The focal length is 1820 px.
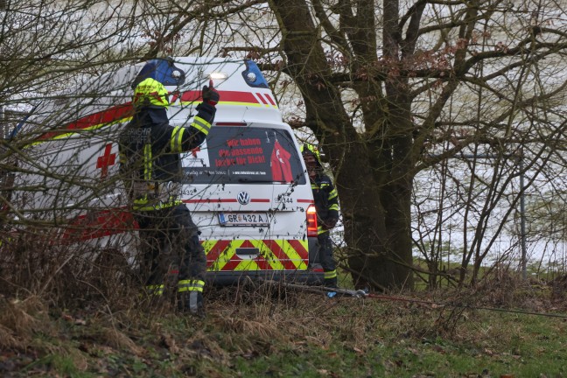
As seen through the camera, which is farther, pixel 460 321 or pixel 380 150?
pixel 380 150

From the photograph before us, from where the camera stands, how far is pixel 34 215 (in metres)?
12.7

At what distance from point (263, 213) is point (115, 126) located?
5.45 metres

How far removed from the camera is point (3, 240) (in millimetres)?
13195

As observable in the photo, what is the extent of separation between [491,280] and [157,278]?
8465 mm

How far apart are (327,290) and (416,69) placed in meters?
7.37

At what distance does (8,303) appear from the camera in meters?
11.1

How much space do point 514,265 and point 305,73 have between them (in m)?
4.41

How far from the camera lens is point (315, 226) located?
1844 cm

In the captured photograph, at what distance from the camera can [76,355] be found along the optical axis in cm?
1049

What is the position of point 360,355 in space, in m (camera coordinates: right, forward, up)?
(0.58, 13.86, -1.27)

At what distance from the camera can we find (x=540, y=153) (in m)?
24.8

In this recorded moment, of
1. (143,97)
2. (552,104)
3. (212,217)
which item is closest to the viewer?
(143,97)

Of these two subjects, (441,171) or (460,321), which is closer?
(460,321)

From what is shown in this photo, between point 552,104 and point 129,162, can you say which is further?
point 552,104

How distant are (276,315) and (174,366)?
12.6 feet

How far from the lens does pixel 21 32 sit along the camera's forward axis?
13.9 meters

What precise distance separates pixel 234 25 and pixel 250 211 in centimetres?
693

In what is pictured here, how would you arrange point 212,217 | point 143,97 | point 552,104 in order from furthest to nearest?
point 552,104 → point 212,217 → point 143,97

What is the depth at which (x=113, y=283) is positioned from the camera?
44.0 ft

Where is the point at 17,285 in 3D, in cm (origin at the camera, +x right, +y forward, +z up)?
(-177, 1209, -64)

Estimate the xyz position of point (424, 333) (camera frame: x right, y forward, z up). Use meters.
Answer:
(1.27, 16.33, -1.30)

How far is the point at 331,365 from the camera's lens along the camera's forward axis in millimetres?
12836
